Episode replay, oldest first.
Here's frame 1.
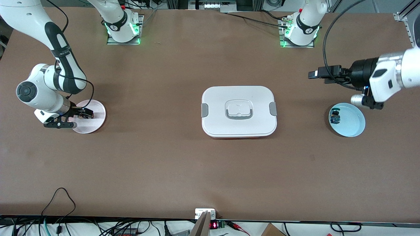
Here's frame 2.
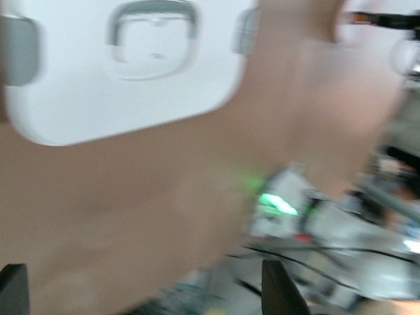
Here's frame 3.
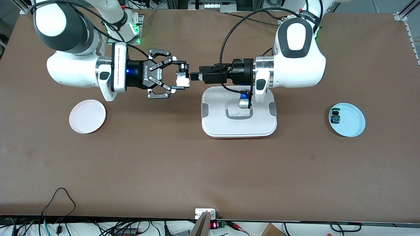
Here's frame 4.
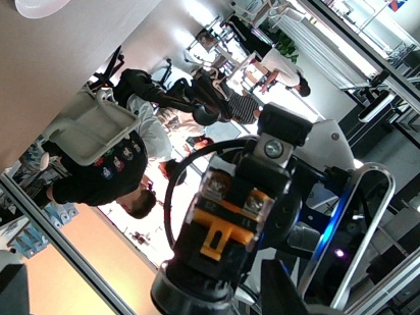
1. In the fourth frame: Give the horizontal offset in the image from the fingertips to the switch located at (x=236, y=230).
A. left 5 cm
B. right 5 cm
B
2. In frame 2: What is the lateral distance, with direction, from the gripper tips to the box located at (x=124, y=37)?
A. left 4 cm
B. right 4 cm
A
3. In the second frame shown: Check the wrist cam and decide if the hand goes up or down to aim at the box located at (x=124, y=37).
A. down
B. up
B
